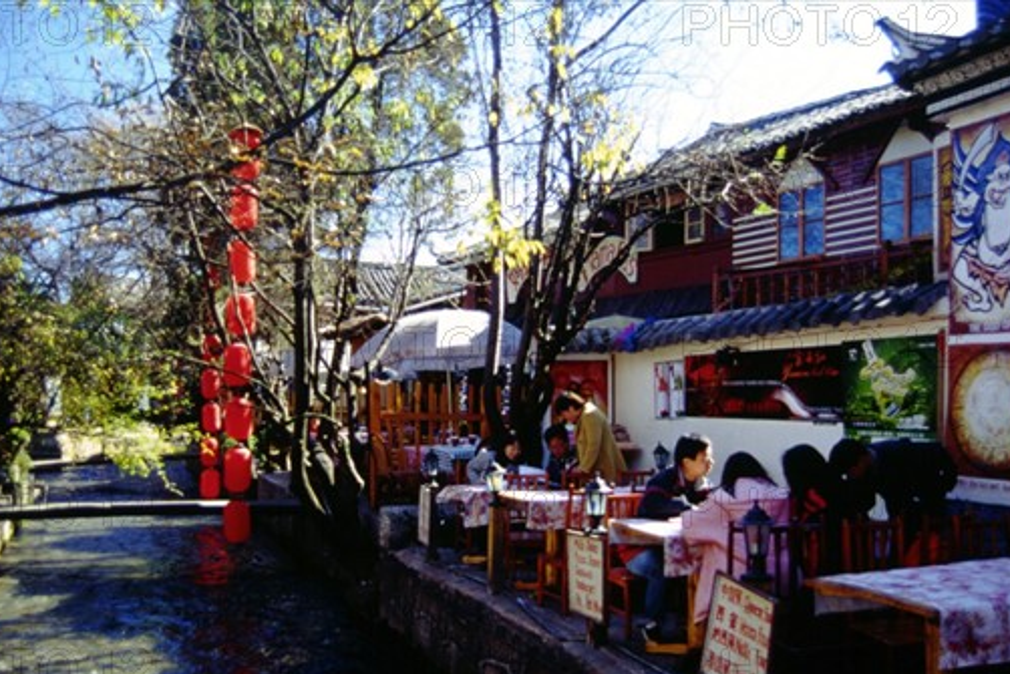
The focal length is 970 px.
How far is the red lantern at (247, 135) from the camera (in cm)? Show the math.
Edge pixels: (228, 137), (263, 137)
Real size ≈ 28.8 cm
Size in pixels = 263 - 228 = 35 px
Distance from the camera = focal length · real size / size in pixels = 970 · 28.8 / 35 = 798.2 cm
